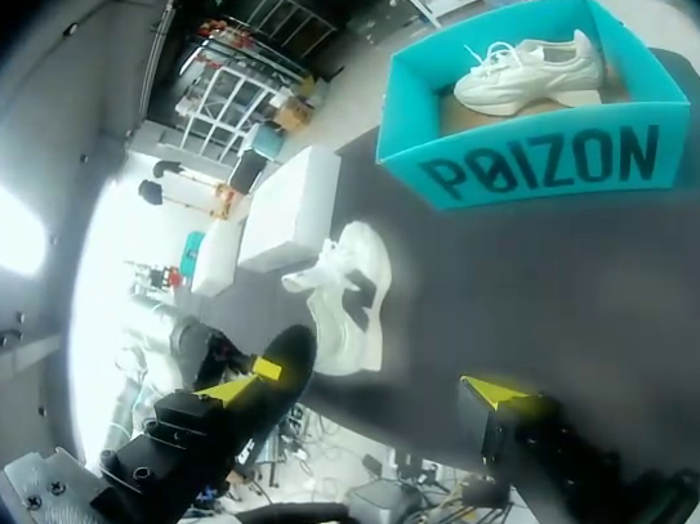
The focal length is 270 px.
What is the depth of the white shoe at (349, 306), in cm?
48.7
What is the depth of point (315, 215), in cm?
63.0
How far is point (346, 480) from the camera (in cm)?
137.6
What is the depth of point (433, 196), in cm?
39.5
